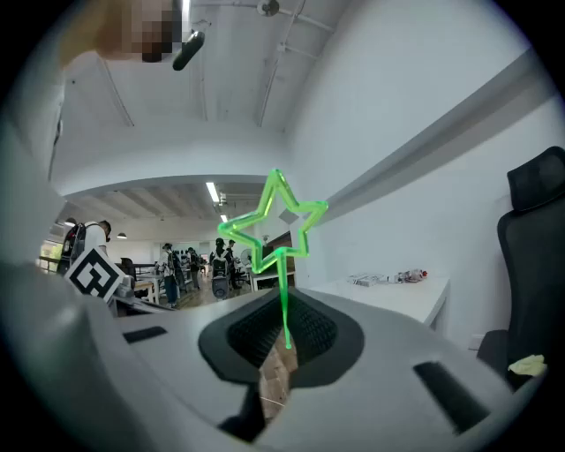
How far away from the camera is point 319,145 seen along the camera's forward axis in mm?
1222

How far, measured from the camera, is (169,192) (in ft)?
12.951

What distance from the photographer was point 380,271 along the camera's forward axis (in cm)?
82.7

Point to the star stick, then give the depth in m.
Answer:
(274,225), 3.155 m

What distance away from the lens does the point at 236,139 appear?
179.6cm

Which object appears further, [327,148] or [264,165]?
[264,165]

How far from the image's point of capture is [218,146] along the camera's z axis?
1.683 meters

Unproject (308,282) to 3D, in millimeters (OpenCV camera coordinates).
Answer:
(306, 721, 1512)

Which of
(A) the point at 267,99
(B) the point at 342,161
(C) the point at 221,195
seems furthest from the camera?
(C) the point at 221,195

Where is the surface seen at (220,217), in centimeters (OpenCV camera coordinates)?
(-301.0, -26.9, 602.3)

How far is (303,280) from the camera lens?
1.646 metres

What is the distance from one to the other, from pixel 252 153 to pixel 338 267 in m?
1.895

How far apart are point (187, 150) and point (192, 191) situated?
3244 mm

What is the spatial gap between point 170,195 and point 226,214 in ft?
7.646

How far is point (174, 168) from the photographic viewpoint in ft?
4.717

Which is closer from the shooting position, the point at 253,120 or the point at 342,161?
the point at 342,161

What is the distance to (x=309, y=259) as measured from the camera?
156.3 cm

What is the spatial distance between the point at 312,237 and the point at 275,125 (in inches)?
77.70
